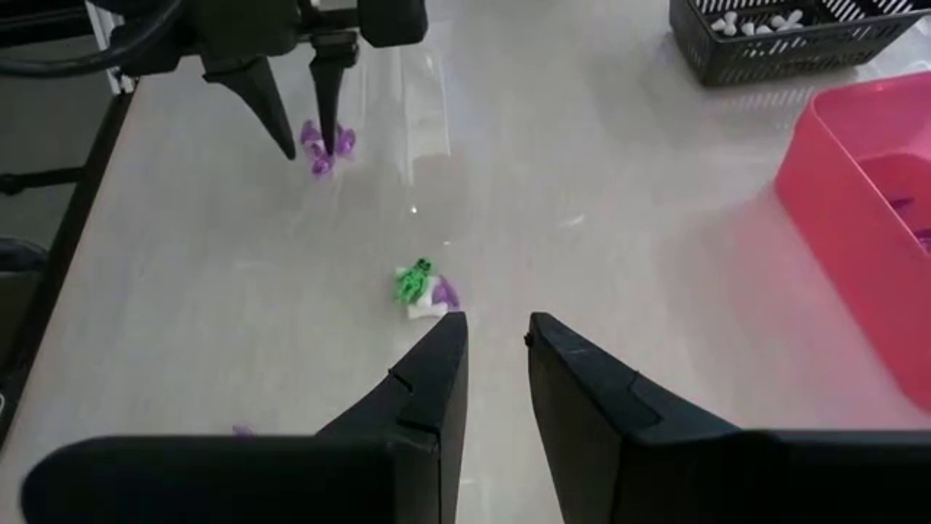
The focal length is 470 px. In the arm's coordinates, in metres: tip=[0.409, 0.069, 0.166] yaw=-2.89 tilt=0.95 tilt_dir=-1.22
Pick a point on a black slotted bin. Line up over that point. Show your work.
Black slotted bin: at (851, 28)
Going straight down, the gripper lands at: (525, 468)
Offset right in the image ≈ 0.246 m
Offset up in the image ≈ 0.269 m
Image right, in the arm's axes = (cos(yaw), sin(yaw)) = (cos(-2.89), sin(-2.89)) = (-0.969, -0.249)
Image up, in the arm's axes = (-sin(yaw), cos(yaw)) = (0.249, -0.969)
Move = offset right × image right + offset up × image up = 0.246 × (-0.969, -0.249) + 0.269 × (0.249, -0.969) = (-0.171, -0.322) m
Target = tip + move = (0.409, 0.069) + (-0.171, -0.322) = (0.238, -0.253) m
Length of the move = √((-0.171)² + (-0.322)²) = 0.365 m
Lined up already (within 0.02 m)? 0.365 ≥ 0.02, so no
